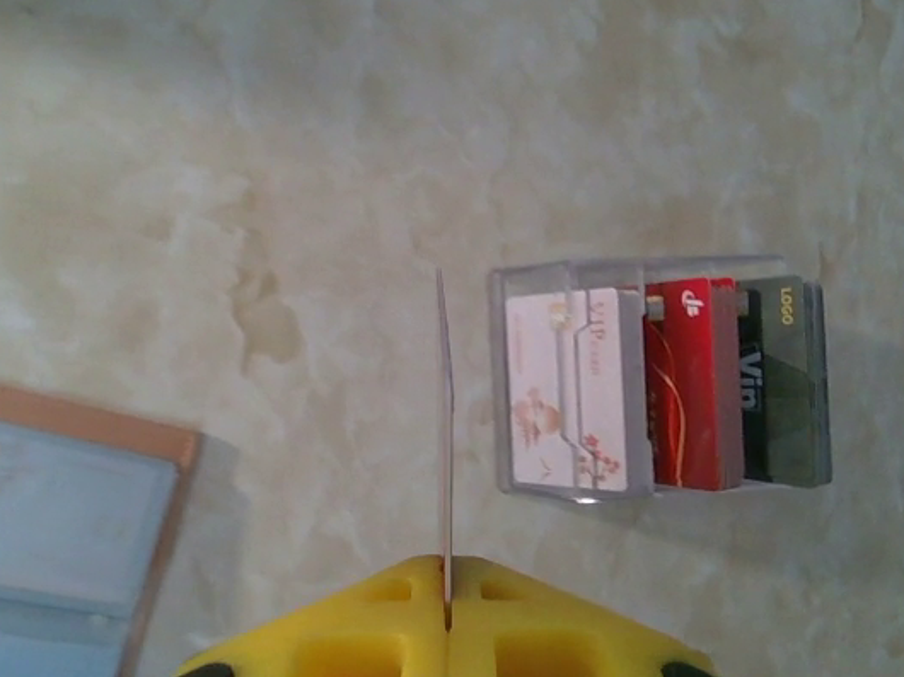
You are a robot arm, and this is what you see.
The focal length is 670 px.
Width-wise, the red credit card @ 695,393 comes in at 0.04 meters.
